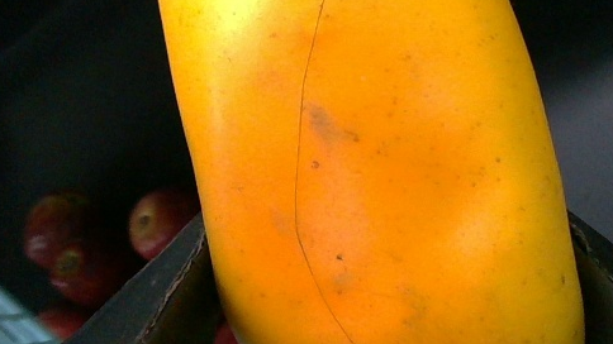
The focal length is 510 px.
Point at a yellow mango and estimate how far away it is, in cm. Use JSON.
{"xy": [374, 94], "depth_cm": 6.9}
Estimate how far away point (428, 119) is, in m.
0.07
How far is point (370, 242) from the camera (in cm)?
6.9
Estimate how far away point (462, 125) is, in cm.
6.9
